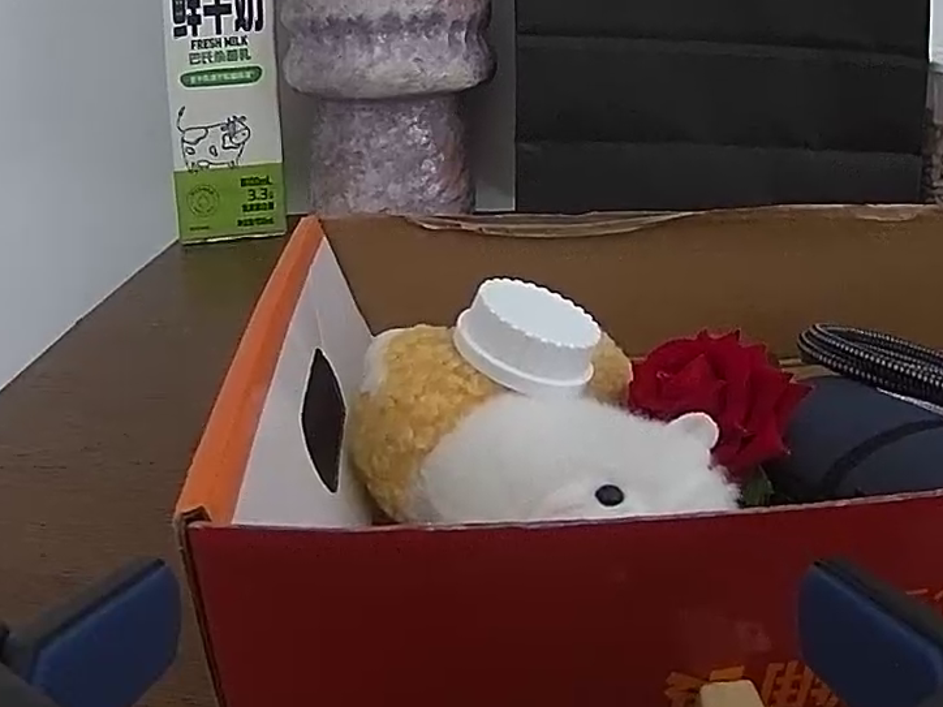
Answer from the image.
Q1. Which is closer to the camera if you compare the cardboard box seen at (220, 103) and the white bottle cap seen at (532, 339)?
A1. The white bottle cap

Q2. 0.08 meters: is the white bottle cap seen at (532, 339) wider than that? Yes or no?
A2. No

